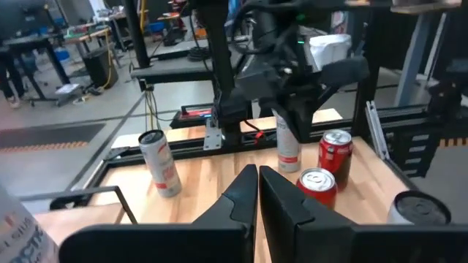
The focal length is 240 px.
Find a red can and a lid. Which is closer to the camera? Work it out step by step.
Red can: pixel (335, 146), depth ~ 45.9 cm
Lid: pixel (317, 179), depth ~ 37.9 cm
Compare the depths: 37.9 < 45.9
Closer: lid
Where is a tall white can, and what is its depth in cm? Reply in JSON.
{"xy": [28, 245], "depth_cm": 20.1}
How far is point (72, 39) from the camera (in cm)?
351.8
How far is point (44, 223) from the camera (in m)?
0.333
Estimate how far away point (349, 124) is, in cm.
70.0
